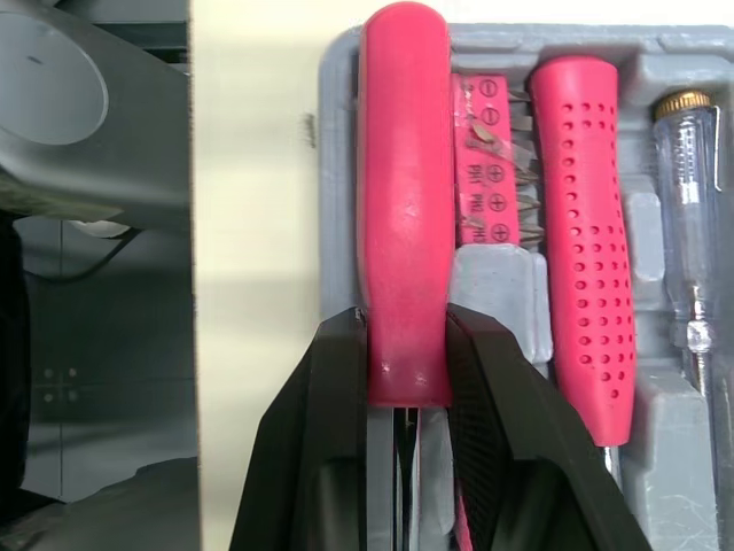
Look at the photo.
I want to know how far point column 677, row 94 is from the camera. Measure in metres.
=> Maybe 0.121 metres.
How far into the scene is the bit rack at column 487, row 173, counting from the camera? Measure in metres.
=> I'd say 0.115 metres.
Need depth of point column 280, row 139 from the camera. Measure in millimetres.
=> Roughly 133 millimetres from the viewpoint.
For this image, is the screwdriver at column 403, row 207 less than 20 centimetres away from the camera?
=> Yes
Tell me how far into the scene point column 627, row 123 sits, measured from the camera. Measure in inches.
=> The depth is 5.0 inches.
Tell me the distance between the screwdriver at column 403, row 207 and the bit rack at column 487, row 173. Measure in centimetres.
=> About 3.6 centimetres, straight-line.
